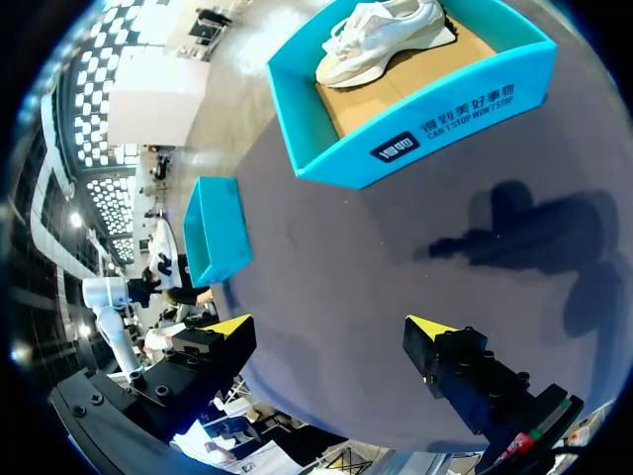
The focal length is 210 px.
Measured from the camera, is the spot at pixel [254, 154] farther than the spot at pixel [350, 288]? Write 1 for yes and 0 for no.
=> 1
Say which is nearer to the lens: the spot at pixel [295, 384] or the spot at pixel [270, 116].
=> spot at pixel [295, 384]
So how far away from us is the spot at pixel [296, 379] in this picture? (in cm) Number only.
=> 55.2
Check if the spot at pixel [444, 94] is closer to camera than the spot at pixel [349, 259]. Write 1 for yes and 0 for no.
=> 1
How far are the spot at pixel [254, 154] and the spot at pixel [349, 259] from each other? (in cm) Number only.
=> 44.1
